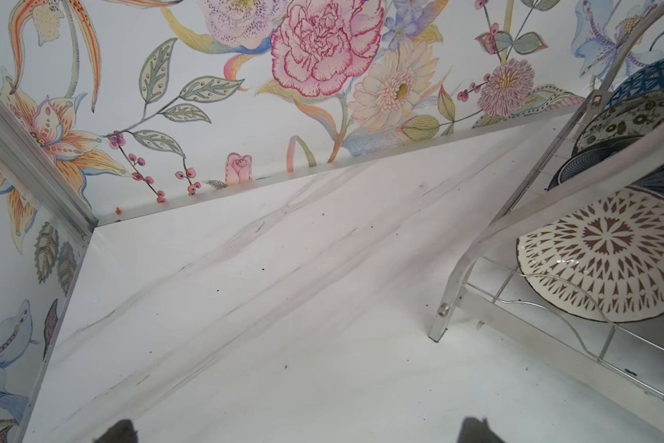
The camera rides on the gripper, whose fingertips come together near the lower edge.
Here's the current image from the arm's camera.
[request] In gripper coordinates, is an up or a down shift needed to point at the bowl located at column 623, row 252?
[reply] Down
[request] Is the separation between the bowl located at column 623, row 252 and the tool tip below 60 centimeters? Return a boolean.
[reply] True
